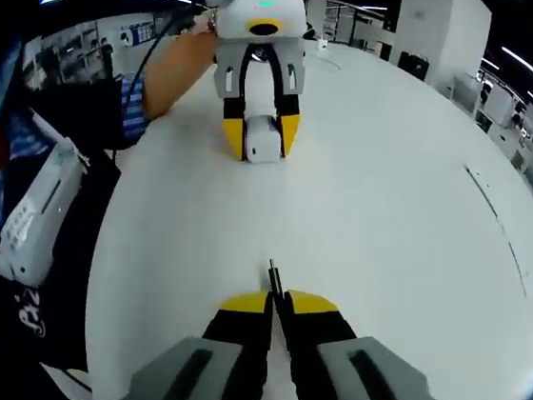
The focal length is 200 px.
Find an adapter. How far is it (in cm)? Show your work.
Location: (263, 136)
Edges: (245, 140), (280, 138)
Span in pixels = √((280 − 245)² + (140 − 138)²) = 35 px
True span ≈ 3.7 cm
Distance from the camera = focal length × true span / span in pixels = 200 × 3.7 / 35 = 21.1 cm
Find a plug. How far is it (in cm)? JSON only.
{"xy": [272, 277], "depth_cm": 13.0}
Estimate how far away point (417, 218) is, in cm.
18.1
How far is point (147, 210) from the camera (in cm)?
16.9
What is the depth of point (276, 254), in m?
0.152
